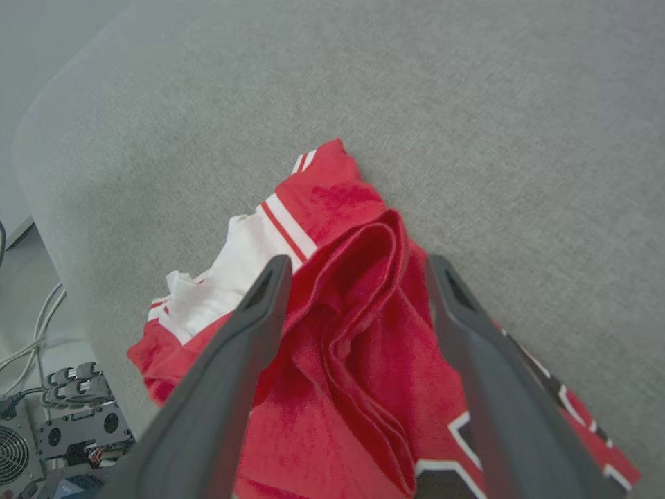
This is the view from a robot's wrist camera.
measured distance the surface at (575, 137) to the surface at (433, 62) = 109mm
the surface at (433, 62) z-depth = 232mm
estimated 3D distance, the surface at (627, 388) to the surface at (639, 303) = 38mm
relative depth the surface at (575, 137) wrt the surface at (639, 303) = 38mm
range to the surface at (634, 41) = 194mm
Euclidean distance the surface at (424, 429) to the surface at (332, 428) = 35mm
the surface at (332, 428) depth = 130mm
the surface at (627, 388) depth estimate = 133mm
